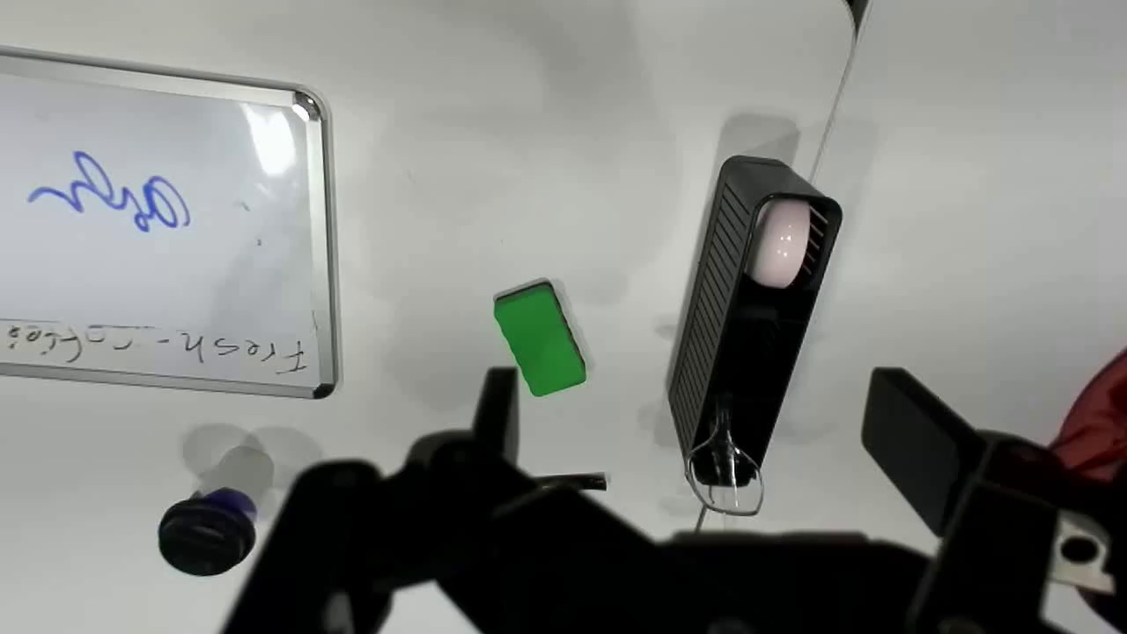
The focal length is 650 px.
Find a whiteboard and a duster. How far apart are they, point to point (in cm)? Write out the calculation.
Whiteboard: pixel (168, 265), depth ≈ 54.5 cm
Duster: pixel (539, 338), depth ≈ 58.2 cm
Offset across the image ≈ 31.7 cm
Depth offset = 58.2 − 54.5 = 3.7 cm
Total distance = √(offset across the image² + depth offset²) = √(31.7² + 3.7²) = 31.9 cm
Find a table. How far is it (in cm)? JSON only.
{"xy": [440, 194], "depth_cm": 53.5}
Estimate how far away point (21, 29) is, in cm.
45.9
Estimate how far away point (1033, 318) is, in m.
0.618
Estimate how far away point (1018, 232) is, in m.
0.574
